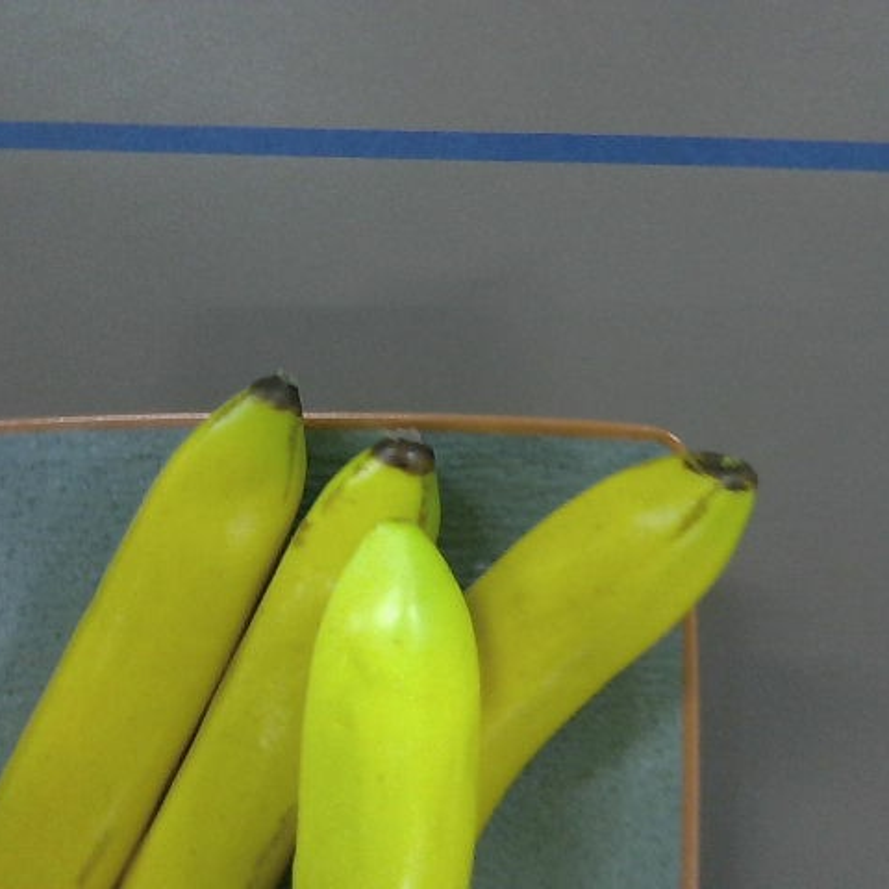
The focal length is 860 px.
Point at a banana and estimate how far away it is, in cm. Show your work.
Location: (67, 813)
Edges: (83, 615), (216, 681)
Apparent span = sqrt((216 - 83)**2 + (681 - 615)**2) = 148 px
Physical span ~ 3.7 cm
Depth = focal length * physical span / apparent span = 860 * 3.7 / 148 = 21.5 cm
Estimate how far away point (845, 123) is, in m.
0.292
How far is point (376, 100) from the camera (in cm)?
30.2
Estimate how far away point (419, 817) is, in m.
0.179
